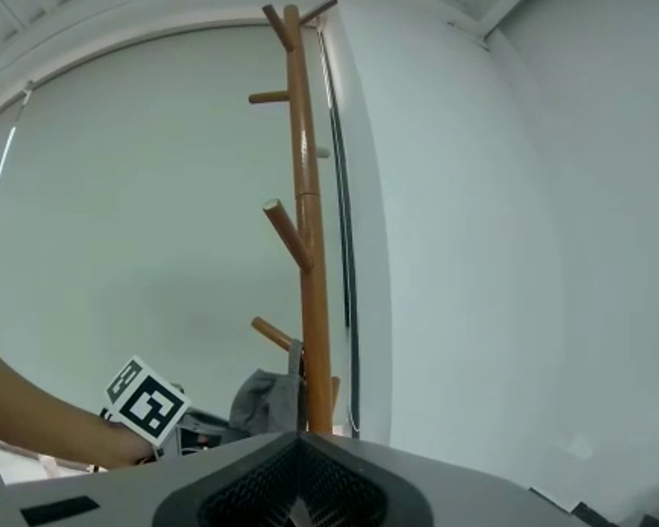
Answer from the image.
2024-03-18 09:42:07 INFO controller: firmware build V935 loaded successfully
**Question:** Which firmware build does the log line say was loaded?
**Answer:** Build V935

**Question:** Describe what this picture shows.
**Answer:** A wooden coat rack with peg-like branches stands in front of a pale blind and white walls, with a person's arm and a device bearing black-and-white square markers at the lower left.

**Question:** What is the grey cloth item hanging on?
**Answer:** The grey cloth item is hanging on a wooden coat rack.

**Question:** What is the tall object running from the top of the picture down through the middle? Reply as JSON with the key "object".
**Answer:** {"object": "wooden coat rack"}

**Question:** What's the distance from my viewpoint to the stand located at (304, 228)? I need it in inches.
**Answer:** 11.2

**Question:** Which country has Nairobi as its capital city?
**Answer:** Nairobi is the capital of Kenya.

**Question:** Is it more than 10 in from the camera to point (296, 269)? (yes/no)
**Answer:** yes

